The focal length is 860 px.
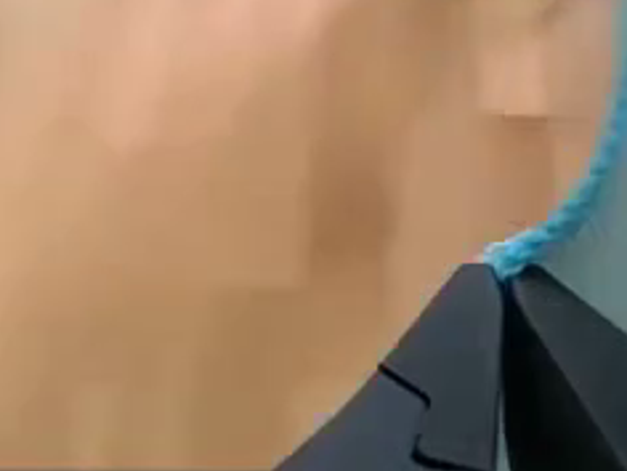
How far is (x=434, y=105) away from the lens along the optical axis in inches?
19.96

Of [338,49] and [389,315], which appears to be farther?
[338,49]

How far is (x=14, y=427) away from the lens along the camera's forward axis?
40.2 cm

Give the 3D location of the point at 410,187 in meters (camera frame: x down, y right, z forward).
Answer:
(-0.027, 0.055, 0.475)

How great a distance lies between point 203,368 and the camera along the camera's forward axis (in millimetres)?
418

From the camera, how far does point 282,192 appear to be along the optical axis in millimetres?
470

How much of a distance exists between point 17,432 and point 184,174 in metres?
0.151

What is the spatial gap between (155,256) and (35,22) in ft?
0.587

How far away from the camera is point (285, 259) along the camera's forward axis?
449 mm

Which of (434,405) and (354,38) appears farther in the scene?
(354,38)

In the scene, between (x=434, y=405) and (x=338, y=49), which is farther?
(x=338, y=49)

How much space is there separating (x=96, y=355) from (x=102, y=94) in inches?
6.22

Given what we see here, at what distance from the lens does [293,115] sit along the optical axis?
498 millimetres

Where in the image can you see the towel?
(516, 254)

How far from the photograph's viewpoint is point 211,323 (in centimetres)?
43.0

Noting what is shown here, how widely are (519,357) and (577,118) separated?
452 mm

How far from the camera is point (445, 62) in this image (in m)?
0.525

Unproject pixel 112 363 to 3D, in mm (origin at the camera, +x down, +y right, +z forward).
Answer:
(57, -90, 418)
